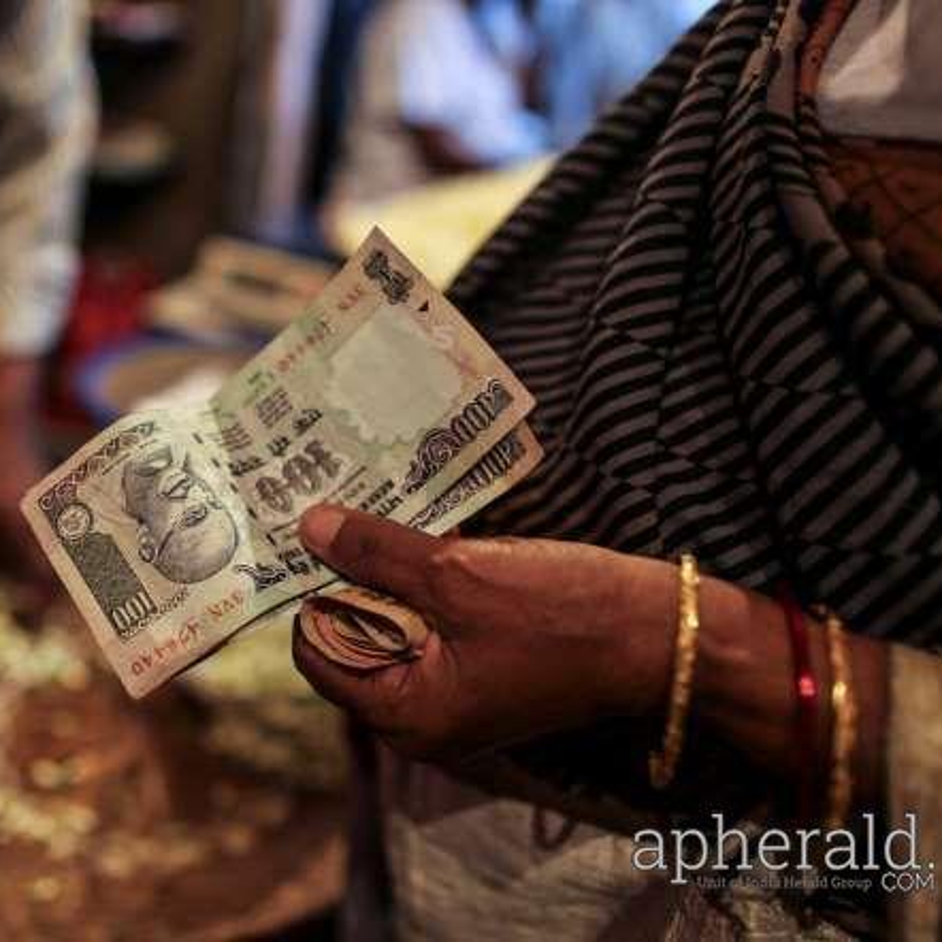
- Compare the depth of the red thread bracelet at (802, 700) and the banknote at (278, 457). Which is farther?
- the banknote
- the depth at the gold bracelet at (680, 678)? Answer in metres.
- around 0.455 metres
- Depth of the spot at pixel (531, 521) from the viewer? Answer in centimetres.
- around 51.7 centimetres
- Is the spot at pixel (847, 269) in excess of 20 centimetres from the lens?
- yes
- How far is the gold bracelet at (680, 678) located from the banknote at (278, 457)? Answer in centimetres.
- around 15.1 centimetres
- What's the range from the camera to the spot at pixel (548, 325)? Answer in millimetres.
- around 547 millimetres
